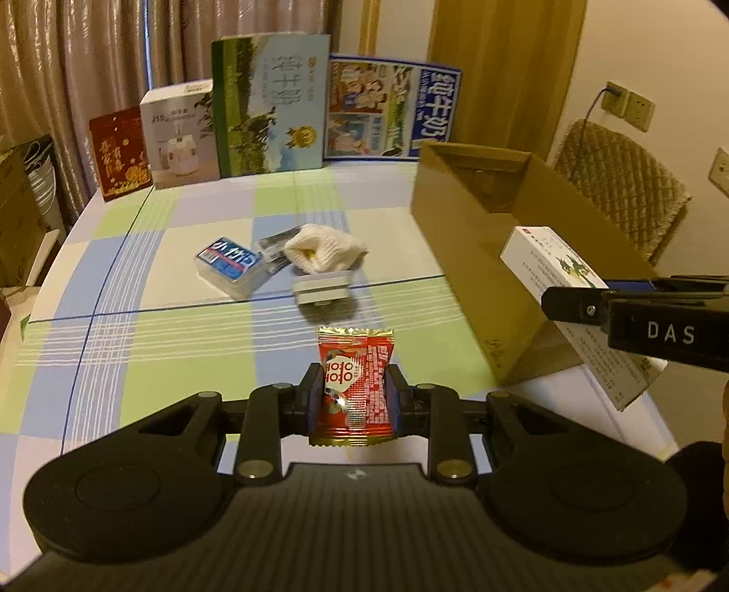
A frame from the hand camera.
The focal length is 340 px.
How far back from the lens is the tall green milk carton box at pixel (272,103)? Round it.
~0.52 m.

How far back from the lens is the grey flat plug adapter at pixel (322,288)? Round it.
~0.35 m.

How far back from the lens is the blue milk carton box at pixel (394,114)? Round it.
~0.63 m.

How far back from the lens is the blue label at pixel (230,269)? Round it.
~0.38 m.

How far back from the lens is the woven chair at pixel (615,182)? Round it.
~0.66 m.

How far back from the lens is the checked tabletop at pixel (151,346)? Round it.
~0.33 m.

